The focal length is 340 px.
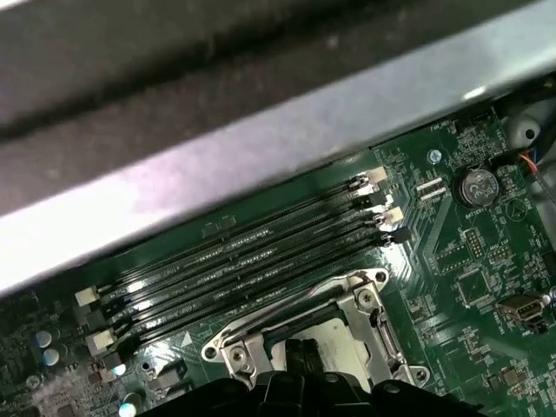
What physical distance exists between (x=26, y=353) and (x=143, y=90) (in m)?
0.194

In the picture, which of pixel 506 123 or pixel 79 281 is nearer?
pixel 79 281

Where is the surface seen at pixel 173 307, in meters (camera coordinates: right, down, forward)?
(-0.052, 0.046, 0.168)

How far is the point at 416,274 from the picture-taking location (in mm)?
180

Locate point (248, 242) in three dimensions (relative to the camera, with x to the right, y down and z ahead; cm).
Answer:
(-1.5, 1.5, 17.2)

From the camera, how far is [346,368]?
0.167 metres

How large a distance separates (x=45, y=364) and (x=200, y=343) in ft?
0.245

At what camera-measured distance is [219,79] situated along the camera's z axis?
2.6 centimetres

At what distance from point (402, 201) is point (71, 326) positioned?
0.178m

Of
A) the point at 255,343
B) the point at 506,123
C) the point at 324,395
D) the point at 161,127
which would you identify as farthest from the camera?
the point at 506,123

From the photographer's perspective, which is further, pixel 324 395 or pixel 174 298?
pixel 174 298

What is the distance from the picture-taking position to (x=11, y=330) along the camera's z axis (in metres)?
0.164

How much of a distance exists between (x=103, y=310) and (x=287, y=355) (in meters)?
0.084

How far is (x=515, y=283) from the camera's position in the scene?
18.4 centimetres

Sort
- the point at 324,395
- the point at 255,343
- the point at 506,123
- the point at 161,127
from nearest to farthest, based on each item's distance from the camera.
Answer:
1. the point at 161,127
2. the point at 324,395
3. the point at 255,343
4. the point at 506,123

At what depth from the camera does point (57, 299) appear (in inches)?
6.54

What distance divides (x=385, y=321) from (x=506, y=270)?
0.246 feet

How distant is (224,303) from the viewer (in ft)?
0.560

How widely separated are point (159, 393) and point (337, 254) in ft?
0.364

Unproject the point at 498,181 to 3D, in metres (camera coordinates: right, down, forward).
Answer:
(0.119, -0.017, 0.185)

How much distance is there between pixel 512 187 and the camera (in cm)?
18.6

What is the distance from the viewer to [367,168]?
0.179 metres
